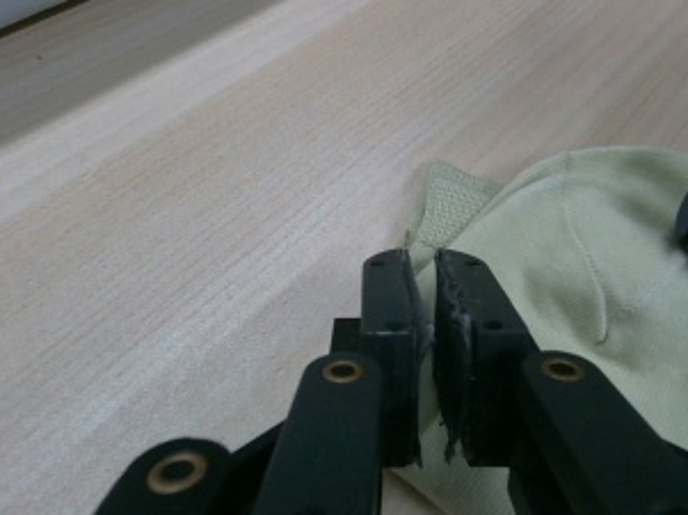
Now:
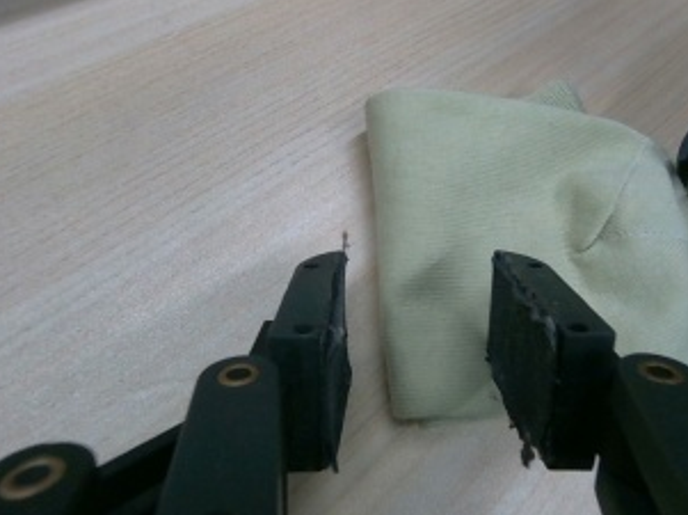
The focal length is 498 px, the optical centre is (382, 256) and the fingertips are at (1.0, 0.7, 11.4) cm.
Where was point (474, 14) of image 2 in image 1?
[421, 89]
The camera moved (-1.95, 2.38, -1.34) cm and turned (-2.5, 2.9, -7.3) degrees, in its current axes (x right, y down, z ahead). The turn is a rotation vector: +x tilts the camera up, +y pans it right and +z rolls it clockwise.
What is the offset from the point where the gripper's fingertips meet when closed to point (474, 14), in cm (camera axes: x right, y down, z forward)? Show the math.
Same point in image 1: (421, 89)
Lens distortion: small
Corrected for the turn = (421, 89) rotated by (2.5, -2.9, 7.3) degrees = (419, 70)
Shift in y = 70 - 14 = 56 px
Pixels from centre = 70 - 256 = -186 px
Depth = (focal length * move down - pixels from centre * move ahead) / shift = (498 * 2.38 - (-186) * (-1.34)) / 56 = (1185.24 - 249.24) / 56 = 936 / 56 = 16.7 cm
Right of the camera = (x - centre x) * depth / focal length = (474 - 382) * 16.7 / 498 = 3.1 cm
Down from the camera = (y - centre y) * depth / focal length = (14 - 256) * 16.7 / 498 = -8.1 cm
From the fingertips = (right, down, depth) - fingertips = (3.1, -8.1, 16.7) - (1.0, 0.7, 11.4) = (2.1, -8.8, 5.3) cm
Is that point where the fingertips would close? no
